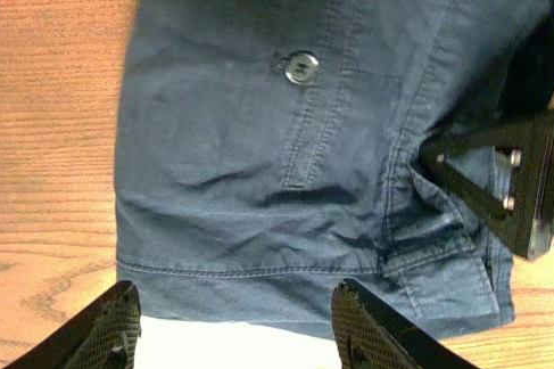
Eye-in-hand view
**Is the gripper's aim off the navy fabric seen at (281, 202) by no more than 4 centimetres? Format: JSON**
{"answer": false}

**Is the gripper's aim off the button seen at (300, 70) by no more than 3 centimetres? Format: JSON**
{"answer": false}

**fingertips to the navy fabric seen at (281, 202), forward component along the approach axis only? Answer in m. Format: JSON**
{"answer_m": 0.136}

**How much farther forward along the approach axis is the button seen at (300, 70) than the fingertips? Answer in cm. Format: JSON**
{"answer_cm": 15.1}

